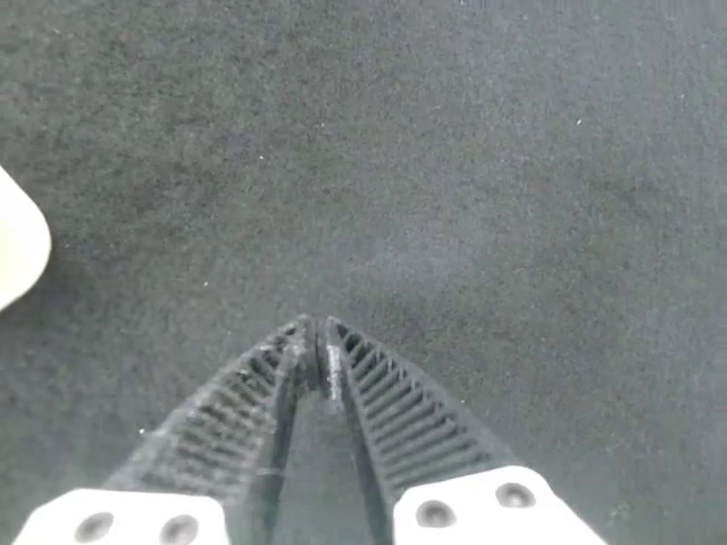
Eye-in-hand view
Prompt: Estimate how far from the lens the point at 309,253 is. In centimeters, please.
Response: 16.3 centimetres

Prompt: So how far away from us is the point at 631,293 in this picture, in centimeters?
Response: 18.1 centimetres

Prompt: What distance separates the point at 524,185 from the camera, in centimeters?
Response: 18.0 centimetres

